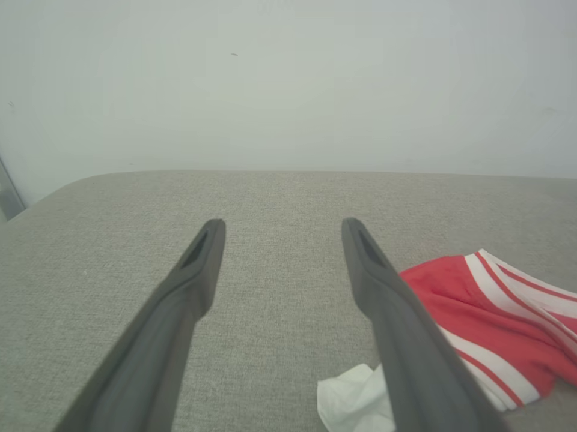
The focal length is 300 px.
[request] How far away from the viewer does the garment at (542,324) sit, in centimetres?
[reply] The depth is 18.1 cm.
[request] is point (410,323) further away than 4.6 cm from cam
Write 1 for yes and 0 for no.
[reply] 1
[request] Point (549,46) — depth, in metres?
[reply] 0.518 m from the camera.
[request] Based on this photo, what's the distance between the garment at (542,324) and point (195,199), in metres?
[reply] 0.369 m or so.
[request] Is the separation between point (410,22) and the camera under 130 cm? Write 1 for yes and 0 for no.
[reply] 1
